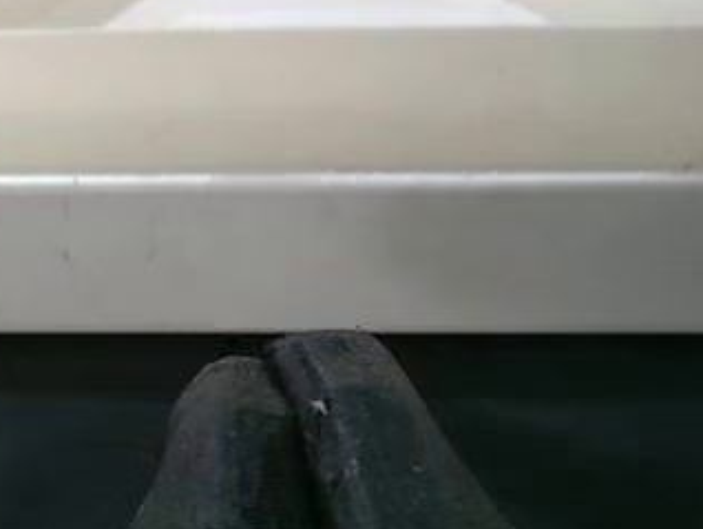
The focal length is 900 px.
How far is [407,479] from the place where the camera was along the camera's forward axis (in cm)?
6.8

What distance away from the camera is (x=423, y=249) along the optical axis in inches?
6.03

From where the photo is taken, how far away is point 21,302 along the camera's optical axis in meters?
0.158

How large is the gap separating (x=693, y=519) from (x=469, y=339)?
0.154 ft

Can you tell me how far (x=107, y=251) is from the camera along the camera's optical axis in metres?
0.151

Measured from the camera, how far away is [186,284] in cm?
15.6

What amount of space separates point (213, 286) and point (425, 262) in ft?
0.120

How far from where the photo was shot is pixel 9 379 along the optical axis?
0.160m

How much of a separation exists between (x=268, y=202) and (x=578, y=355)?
0.215 feet

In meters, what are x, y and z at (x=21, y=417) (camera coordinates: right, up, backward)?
(-0.060, -0.028, -0.156)

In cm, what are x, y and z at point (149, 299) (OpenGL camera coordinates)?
(-3.6, -0.6, -15.9)

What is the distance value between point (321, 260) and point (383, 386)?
0.077m

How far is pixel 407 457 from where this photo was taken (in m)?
0.070

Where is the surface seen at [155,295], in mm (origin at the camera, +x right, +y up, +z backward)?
(-35, -5, -158)

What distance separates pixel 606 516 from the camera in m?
0.156

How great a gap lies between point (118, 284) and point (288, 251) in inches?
1.22

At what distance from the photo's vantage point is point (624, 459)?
160 mm

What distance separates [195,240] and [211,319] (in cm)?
1.9
